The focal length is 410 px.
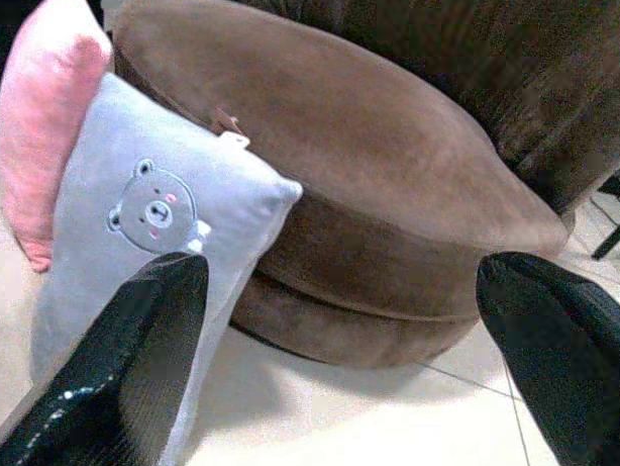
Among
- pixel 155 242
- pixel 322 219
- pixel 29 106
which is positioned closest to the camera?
pixel 155 242

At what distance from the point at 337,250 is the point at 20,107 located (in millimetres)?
473

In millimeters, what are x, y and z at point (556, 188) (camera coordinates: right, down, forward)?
(334, -60, 553)

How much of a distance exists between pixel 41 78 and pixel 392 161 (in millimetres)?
461

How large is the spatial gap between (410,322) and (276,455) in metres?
0.26

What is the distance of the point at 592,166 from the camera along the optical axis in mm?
516

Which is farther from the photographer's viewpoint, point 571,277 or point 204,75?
point 204,75

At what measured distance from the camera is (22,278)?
0.66 metres

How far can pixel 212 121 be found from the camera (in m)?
0.46

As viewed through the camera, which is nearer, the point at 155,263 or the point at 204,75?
the point at 155,263

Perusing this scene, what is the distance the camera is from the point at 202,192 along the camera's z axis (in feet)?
1.19

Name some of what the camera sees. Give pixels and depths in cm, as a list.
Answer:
- grey pillow (150,244): 37.0 cm

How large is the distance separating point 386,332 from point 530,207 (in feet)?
0.82

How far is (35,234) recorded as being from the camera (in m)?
0.65

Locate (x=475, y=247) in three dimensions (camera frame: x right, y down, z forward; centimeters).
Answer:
(18.7, 1.6, 46.7)

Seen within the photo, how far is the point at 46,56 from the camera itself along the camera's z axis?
0.52 metres

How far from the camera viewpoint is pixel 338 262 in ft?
1.59

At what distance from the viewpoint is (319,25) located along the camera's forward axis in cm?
88.1
